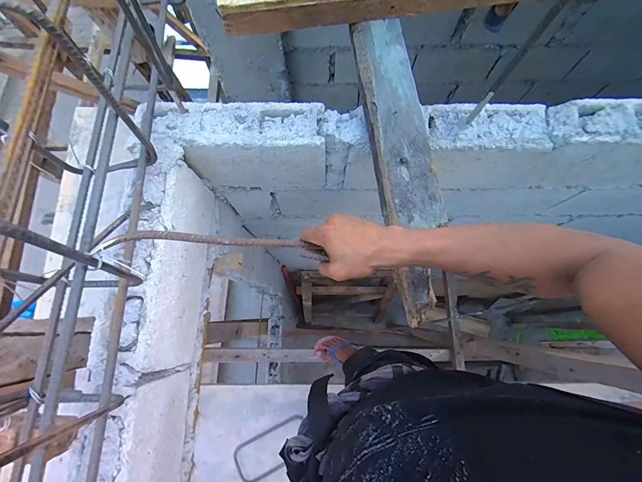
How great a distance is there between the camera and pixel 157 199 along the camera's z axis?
21.58 inches

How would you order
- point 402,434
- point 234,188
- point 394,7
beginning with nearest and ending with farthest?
point 402,434, point 394,7, point 234,188

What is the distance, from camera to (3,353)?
60.0cm

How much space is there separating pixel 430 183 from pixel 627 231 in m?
1.13

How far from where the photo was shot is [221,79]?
1517 mm

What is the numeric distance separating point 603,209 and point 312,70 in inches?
55.80

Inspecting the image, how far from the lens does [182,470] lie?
0.61 m

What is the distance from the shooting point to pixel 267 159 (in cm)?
63.3

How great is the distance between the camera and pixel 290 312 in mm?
2702

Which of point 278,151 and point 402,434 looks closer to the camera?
point 402,434

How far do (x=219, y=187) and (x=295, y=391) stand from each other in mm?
869

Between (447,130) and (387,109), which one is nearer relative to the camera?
(387,109)

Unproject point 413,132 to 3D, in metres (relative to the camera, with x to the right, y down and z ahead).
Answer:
(0.161, -0.188, 0.521)

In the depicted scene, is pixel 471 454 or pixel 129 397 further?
pixel 129 397

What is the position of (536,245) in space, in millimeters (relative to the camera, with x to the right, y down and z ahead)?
(220, 5, 306)

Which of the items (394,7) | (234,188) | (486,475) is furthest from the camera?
(234,188)

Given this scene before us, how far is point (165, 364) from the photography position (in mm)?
548

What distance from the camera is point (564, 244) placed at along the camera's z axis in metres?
0.30

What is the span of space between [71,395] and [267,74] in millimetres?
1521

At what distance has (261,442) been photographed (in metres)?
1.19

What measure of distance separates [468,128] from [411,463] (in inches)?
22.50

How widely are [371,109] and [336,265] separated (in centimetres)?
33.8

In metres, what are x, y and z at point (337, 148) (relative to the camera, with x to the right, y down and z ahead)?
(0.034, -0.190, 0.614)
